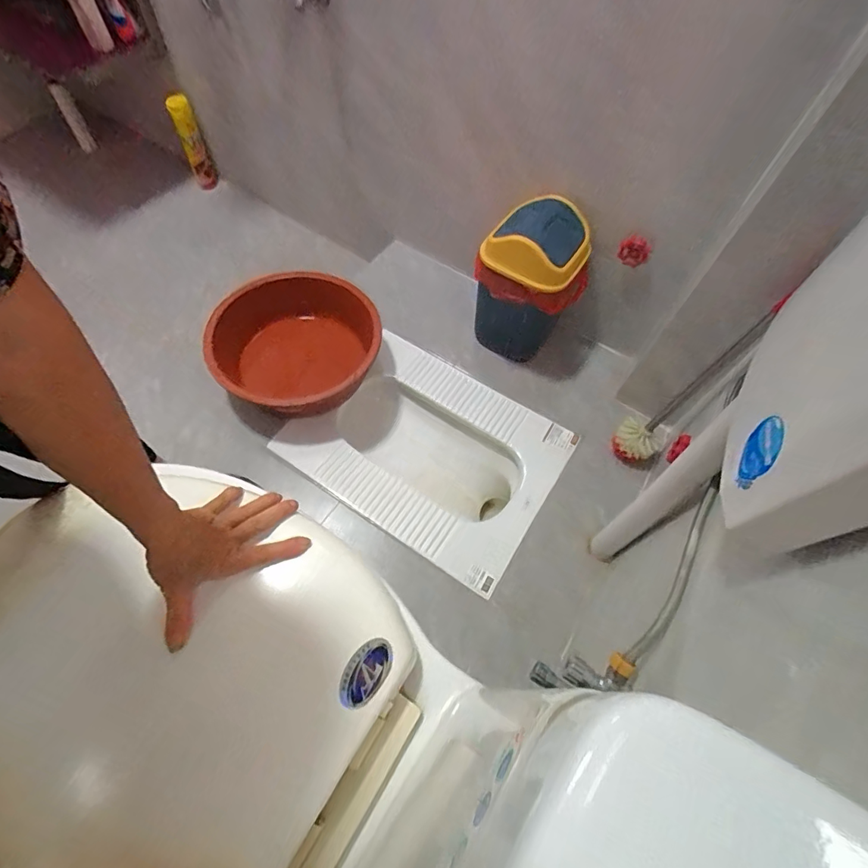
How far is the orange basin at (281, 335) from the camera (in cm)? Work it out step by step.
Edges: (202, 343), (381, 343)
Real span ≈ 42.4 cm
Span in pixels = 381 - 202 = 179 px
Focal length ≈ 460 px
Distance = focal length × real span / span in pixels = 460 × 42.4 / 179 = 109.0 cm
